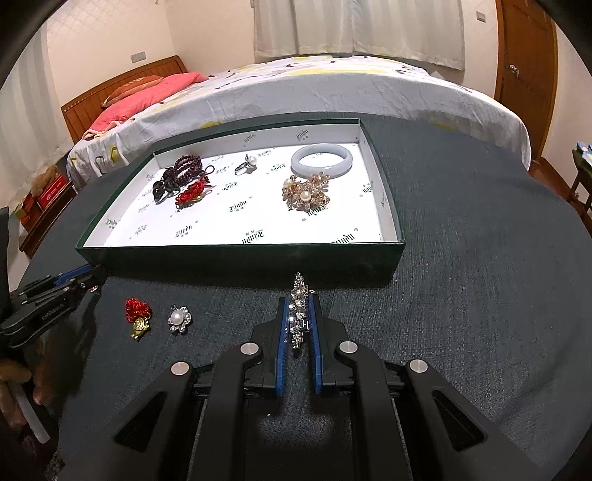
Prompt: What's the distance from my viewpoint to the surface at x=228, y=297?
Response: Around 15.0 cm.

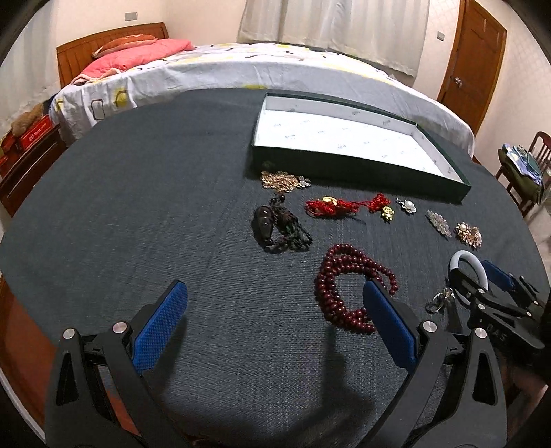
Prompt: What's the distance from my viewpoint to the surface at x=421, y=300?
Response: Around 14.5 cm.

